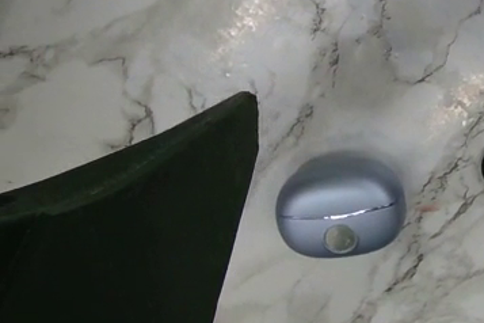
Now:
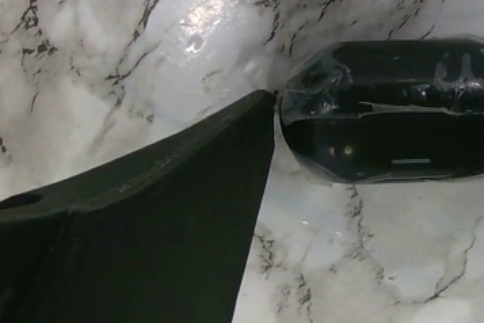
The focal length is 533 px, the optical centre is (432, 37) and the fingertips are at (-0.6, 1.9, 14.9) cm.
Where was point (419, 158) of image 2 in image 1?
out of view
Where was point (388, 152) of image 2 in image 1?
out of view
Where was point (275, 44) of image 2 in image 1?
out of view
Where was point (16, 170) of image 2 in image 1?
out of view
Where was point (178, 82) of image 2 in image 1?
out of view
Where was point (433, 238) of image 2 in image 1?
[429, 29]
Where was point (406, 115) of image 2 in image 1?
out of view
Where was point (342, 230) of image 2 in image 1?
[371, 10]
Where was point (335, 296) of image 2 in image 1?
[354, 64]
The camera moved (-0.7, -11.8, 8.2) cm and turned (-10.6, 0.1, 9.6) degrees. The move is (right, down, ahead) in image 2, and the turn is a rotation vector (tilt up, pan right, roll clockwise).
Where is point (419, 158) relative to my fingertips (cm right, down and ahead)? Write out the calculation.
In image 1: out of view, so can't triangulate
Depth ≈ 13.1 cm
Right of the camera = (x - centre x) * depth / focal length = (419 - 432) * 13.1 / 533 = -0.3 cm
Down from the camera = (y - centre y) * depth / focal length = (158 - 37) * 13.1 / 533 = 3.0 cm
From the fingertips = (right, down, depth) - fingertips = (-0.3, 3.0, 13.1) - (-0.6, 1.9, 14.9) = (0.3, 1.1, -1.8) cm
Would the fingertips close on that exact spot? yes
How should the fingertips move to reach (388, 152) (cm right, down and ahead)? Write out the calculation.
In image 1: out of view, so can't triangulate
Depth ≈ 13.0 cm
Right of the camera = (x - centre x) * depth / focal length = (388 - 432) * 13.0 / 533 = -1.1 cm
Down from the camera = (y - centre y) * depth / focal length = (152 - 37) * 13.0 / 533 = 2.8 cm
From the fingertips = (right, down, depth) - fingertips = (-1.1, 2.8, 13.0) - (-0.6, 1.9, 14.9) = (-0.5, 0.9, -1.9) cm
Would the fingertips close on that exact spot? yes
